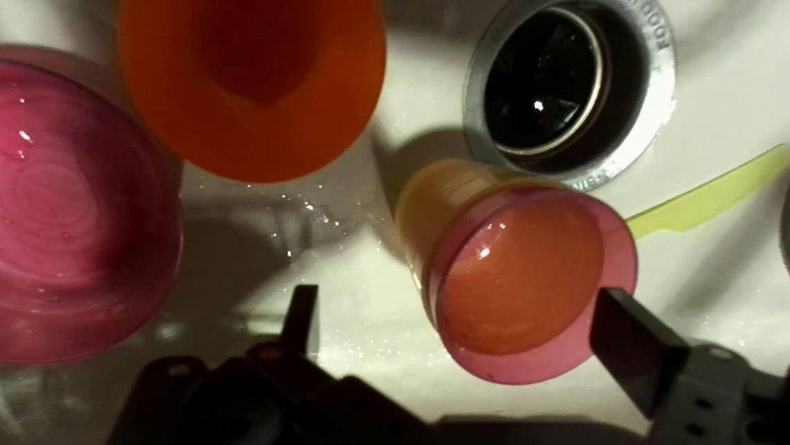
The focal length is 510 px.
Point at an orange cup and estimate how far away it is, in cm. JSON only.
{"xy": [257, 139], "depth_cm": 17.3}
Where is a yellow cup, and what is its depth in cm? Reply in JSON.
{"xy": [437, 190], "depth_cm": 21.2}
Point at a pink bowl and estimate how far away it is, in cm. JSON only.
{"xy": [50, 208], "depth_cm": 23.0}
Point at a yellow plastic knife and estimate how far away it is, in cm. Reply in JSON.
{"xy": [714, 194], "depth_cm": 28.9}
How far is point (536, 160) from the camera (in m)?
0.278
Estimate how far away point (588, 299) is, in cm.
19.7
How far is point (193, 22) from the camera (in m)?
0.202
